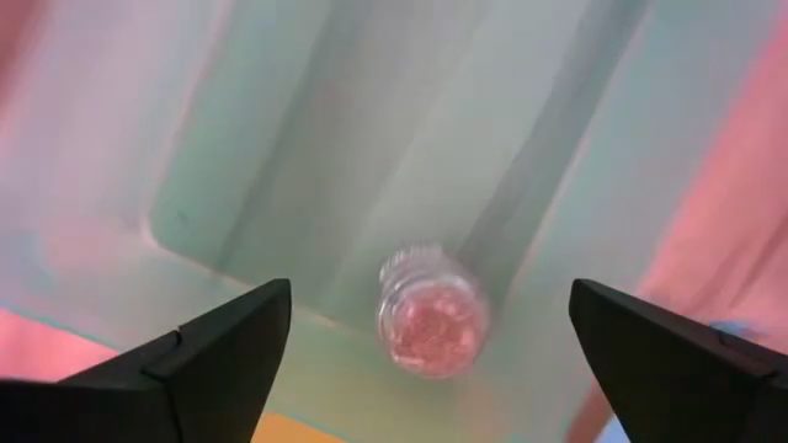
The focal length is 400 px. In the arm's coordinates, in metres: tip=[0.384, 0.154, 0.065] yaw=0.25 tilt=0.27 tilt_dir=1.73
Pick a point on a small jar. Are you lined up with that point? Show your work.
Small jar: pixel (434, 313)
Where the gripper would land: (427, 280)
Offset right in the picture: about 0.001 m
Offset up in the picture: about -0.009 m
Picture right, in the arm's axes = (cos(yaw), sin(yaw)) = (cos(0.25), sin(0.25)) = (0.969, 0.247)
Picture up, in the arm's axes = (-sin(yaw), cos(yaw)) = (-0.247, 0.969)
Move = offset right * picture right + offset up * picture up = 0.001 * (0.969, 0.247) + (-0.009) * (-0.247, 0.969) = (0.003, -0.008) m
New position = tip + move = (0.384, 0.154) + (0.003, -0.008) = (0.387, 0.146) m
Length of the move = sqrt(0.003^2 + (-0.008)^2) = 0.009 m
Lined up (within 0.02 m)? 0.009 < 0.02, so yes
